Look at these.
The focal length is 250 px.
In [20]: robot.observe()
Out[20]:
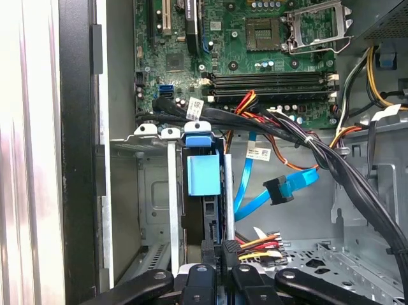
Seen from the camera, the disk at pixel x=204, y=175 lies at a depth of 167 mm.
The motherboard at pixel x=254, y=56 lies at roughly 309 mm from the camera.
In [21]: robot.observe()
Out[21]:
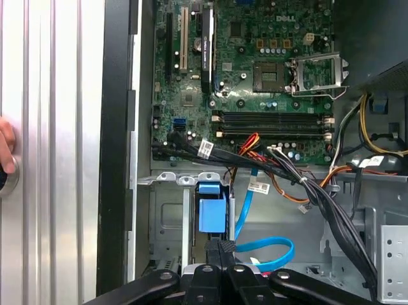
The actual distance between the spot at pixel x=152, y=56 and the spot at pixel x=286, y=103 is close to 194 mm.
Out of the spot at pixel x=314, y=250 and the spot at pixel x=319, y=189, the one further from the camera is the spot at pixel x=314, y=250.
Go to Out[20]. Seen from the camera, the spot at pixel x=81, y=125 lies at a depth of 150 mm.
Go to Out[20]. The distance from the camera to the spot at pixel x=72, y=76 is 151 mm.
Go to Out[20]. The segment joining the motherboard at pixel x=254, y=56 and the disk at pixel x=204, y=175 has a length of 205 mm.
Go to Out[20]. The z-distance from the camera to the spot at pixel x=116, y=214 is 229 mm.
